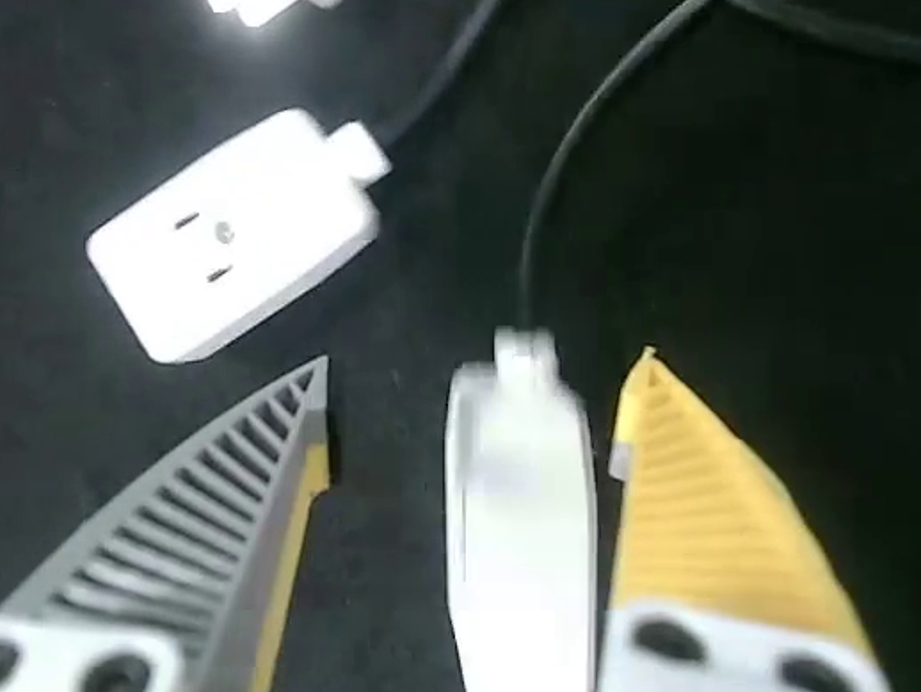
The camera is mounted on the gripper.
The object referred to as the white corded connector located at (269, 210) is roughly 5.6 cm long.
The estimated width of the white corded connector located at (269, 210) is 3.2 cm.
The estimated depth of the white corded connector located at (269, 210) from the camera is 14.9 cm.
